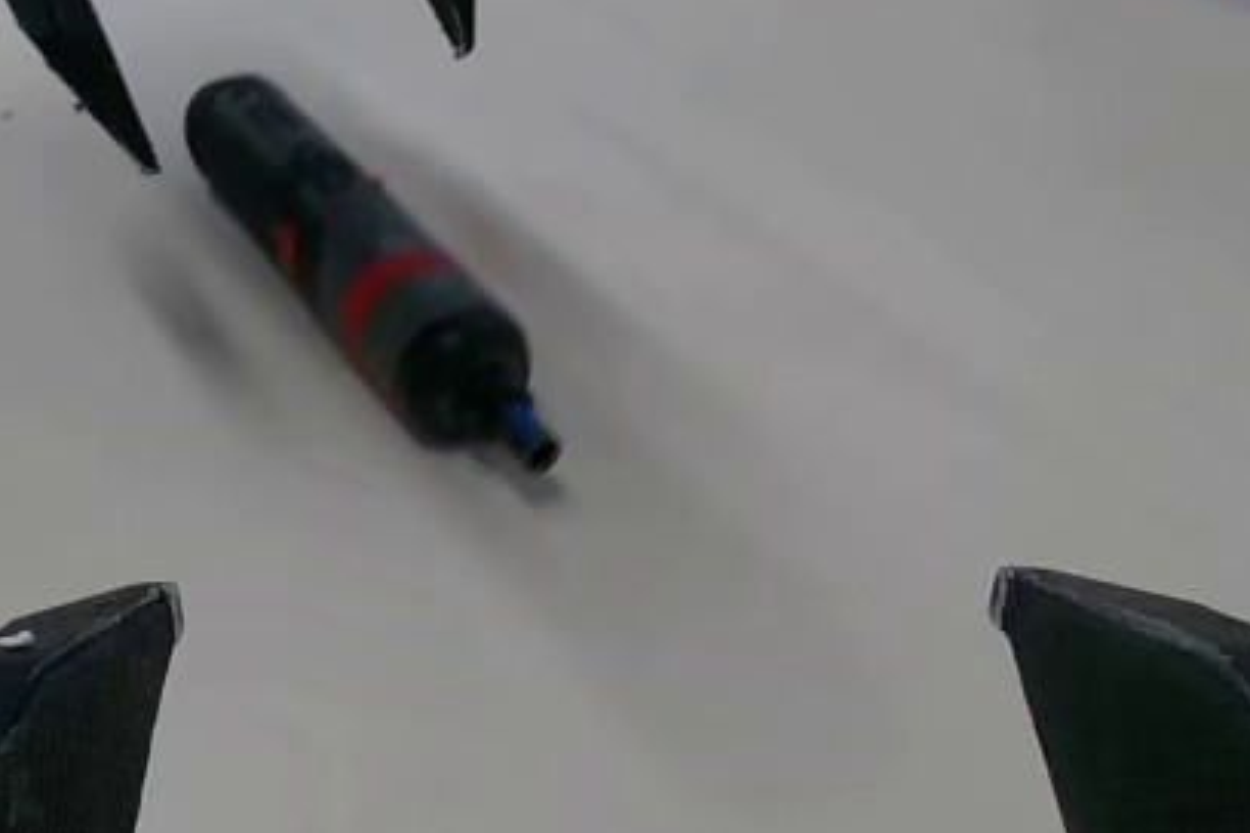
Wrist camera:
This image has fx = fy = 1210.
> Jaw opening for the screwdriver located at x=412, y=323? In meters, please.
Approximately 0.035 m.
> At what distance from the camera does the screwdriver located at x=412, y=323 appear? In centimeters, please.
Maybe 27.3 cm.
